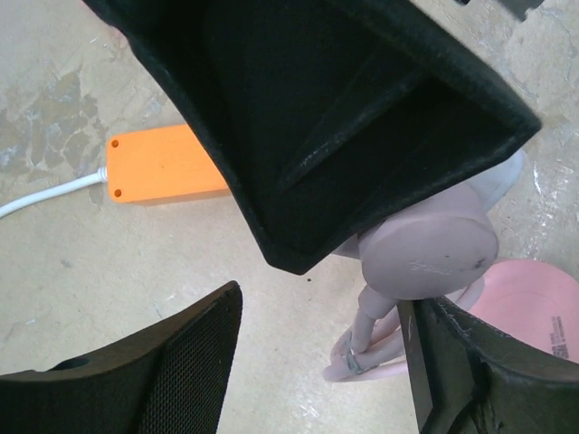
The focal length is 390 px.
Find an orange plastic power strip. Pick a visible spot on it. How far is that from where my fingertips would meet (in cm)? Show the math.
Where the fingertips would meet: at (326, 284), depth ≈ 14.8 cm
Orange plastic power strip: at (161, 169), depth ≈ 27.1 cm
Forward = object depth - fingertip depth = 27.1 - 14.8 = 12.3 cm
Right of the fingertips ≈ -12.2 cm
Down from the fingertips ≈ -6.0 cm
Distance = sqrt(forward^2 + right^2 + down^2) = sqrt(12.3^2 + (-12.2)^2 + (-6.0)^2) = 18.3 cm
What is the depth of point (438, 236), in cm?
9.8
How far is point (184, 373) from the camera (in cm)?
9.2
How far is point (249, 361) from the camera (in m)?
0.283
